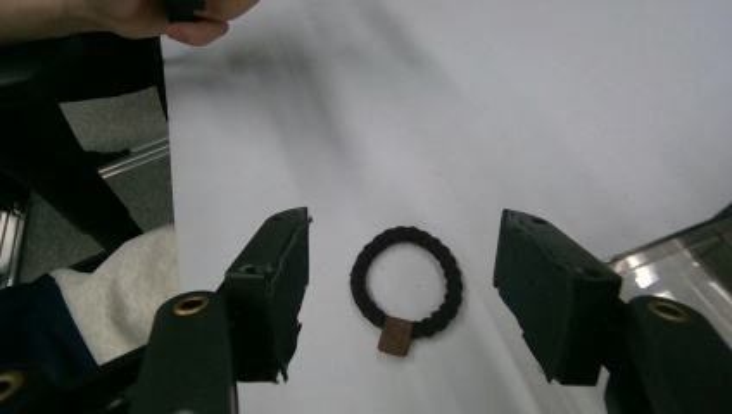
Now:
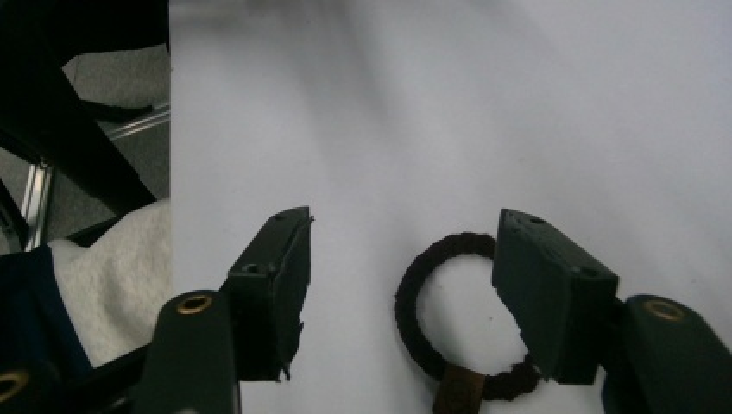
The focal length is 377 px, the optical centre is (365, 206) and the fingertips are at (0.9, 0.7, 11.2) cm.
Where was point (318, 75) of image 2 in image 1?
[289, 118]
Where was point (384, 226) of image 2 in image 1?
[340, 227]
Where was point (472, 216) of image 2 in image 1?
[405, 215]
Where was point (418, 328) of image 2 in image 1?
[367, 295]
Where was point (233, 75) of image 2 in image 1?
[221, 120]
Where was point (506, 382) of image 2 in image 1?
[427, 324]
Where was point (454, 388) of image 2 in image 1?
[392, 332]
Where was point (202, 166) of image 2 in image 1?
[199, 191]
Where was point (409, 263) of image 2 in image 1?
[359, 251]
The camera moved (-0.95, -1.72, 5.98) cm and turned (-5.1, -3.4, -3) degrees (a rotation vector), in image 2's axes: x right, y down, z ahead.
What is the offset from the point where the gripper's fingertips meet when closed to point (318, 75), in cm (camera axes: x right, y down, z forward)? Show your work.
Match in image 1: (289, 118)
Lens distortion: small
With the camera's turn undone = (289, 118) rotated by (5.1, 3.4, 3) degrees = (316, 79)
Parallax in y = 79 - 75 = 4 px, too small to triangulate
Estimated depth ≈ 22.3 cm
Right of the camera ≈ -2.8 cm
Down from the camera ≈ -7.9 cm
Offset = (right, down, depth) - fingertips = (-2.8, -7.9, 22.3) - (0.9, 0.7, 11.2) = (-3.7, -8.6, 11.1) cm
Would the fingertips close on that exact spot? no
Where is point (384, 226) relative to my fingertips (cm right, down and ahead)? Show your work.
Match in image 1: (340, 227)
Lens distortion: small
With the camera's turn undone = (340, 227) rotated by (5.1, 3.4, 3) degrees = (362, 193)
Parallax in y = 193 - 226 = -33 px
Pixels from centre = 193 - 206 = -13 px
Depth = (focal length × move down - pixels from centre × move ahead) / parallax = (377 × (-1.72) - (-13) × 5.98) / (-33) = (-648.44 - (-77.74)) / (-33) = -570.7 / (-33) = 17.3 cm
Right of the camera = (x - centre x) × depth / focal length = (384 - 365) × 17.3 / 377 = 0.9 cm
Down from the camera = (y - centre y) × depth / focal length = (226 - 206) × 17.3 / 377 = 0.9 cm
Offset = (right, down, depth) - fingertips = (0.9, 0.9, 17.3) - (0.9, 0.7, 11.2) = (0.0, 0.2, 6.1) cm
Would the fingertips close on that exact spot? no
